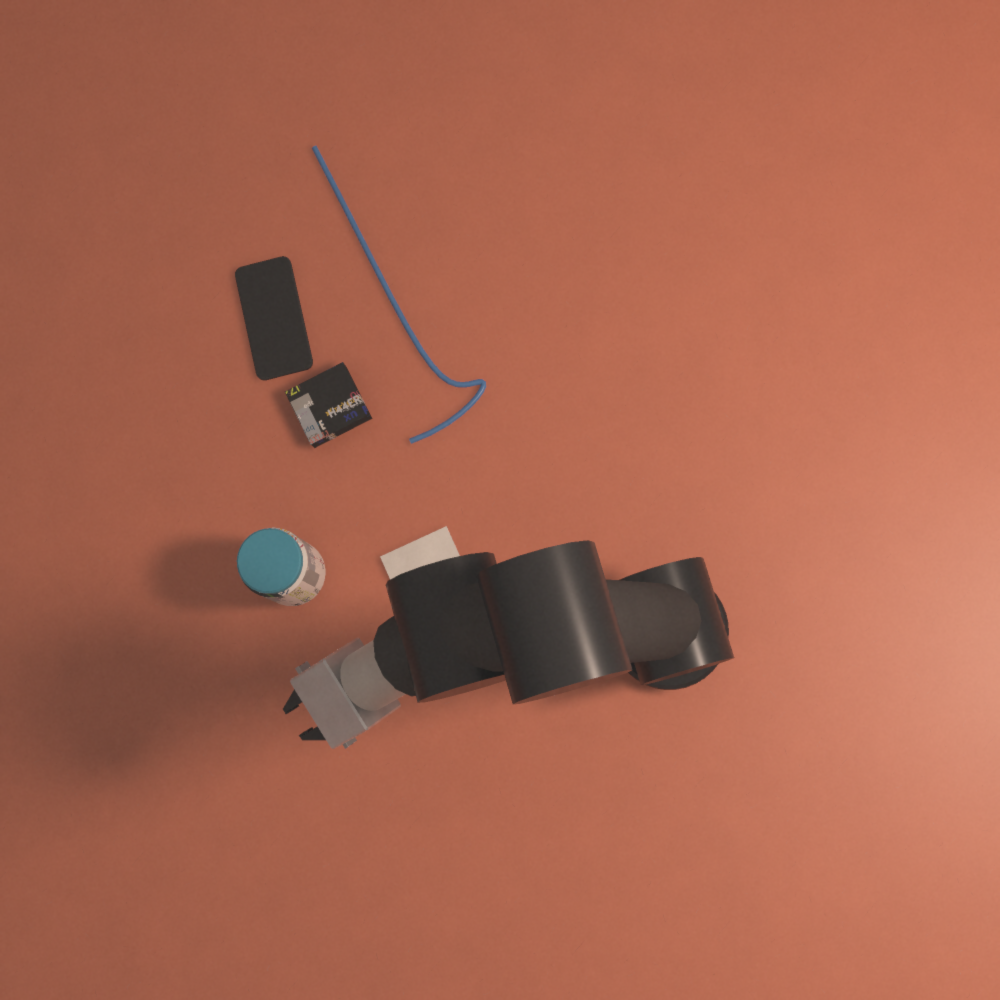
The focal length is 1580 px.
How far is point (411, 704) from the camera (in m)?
1.798
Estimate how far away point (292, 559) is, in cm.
170.3
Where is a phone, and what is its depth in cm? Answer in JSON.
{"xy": [273, 318], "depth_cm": 187.5}
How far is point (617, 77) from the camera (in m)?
1.895
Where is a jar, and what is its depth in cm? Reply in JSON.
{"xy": [280, 566], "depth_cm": 170.3}
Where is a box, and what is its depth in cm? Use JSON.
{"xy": [328, 405], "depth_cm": 183.5}
